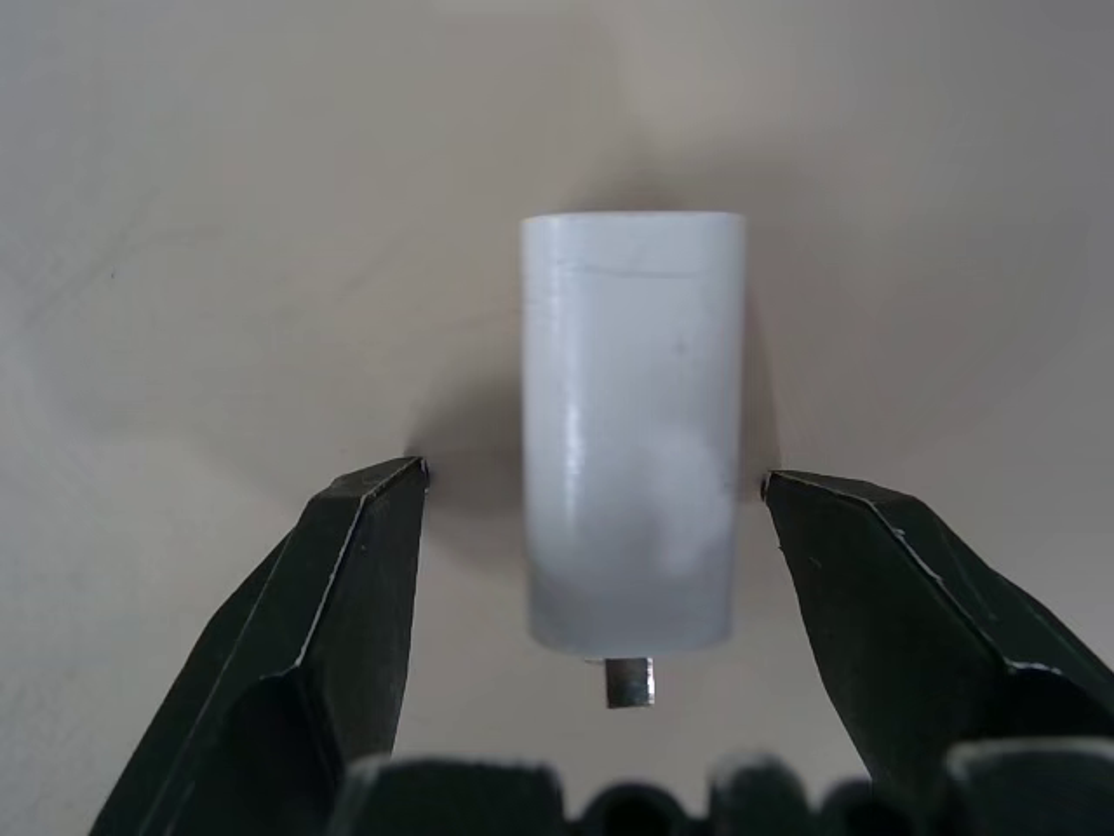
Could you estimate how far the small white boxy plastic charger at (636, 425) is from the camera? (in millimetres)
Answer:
82
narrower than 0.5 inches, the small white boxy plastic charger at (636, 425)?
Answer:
no
